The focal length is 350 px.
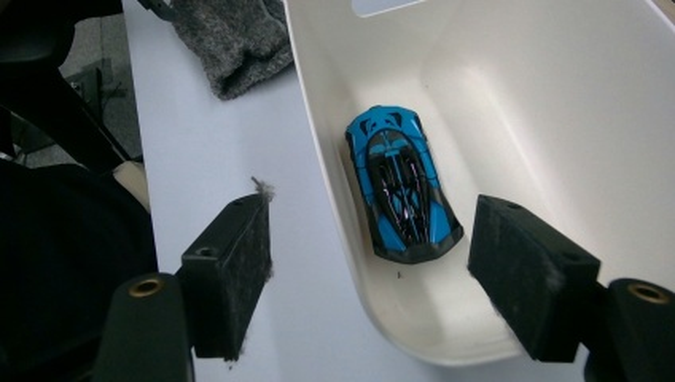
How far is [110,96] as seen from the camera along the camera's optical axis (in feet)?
4.291

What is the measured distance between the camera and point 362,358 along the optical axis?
263 millimetres

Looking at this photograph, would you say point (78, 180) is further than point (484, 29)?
Yes

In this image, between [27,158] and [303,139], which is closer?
[303,139]

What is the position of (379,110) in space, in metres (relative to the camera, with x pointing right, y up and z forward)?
(0.039, 0.074, 0.319)

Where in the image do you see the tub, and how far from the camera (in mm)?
(556, 120), 286 mm

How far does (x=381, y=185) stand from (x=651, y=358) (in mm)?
231

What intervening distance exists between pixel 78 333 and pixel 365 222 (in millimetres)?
317

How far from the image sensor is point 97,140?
58.5 cm

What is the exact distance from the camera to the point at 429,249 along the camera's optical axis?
0.256 meters

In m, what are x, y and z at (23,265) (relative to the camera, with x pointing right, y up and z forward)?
(-0.310, -0.073, 0.339)

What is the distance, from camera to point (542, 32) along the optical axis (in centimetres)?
27.6

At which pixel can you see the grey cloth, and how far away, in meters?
(231, 40), 0.348 meters

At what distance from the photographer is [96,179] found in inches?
17.29

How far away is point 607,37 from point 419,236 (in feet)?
0.601

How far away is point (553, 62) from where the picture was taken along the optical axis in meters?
0.275

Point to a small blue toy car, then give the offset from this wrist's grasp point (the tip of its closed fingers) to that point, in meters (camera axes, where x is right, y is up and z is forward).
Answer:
(403, 183), offset (0.044, 0.012, 0.163)

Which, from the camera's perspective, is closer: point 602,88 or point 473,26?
point 602,88

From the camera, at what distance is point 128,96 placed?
1297 mm

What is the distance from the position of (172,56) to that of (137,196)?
0.604 feet
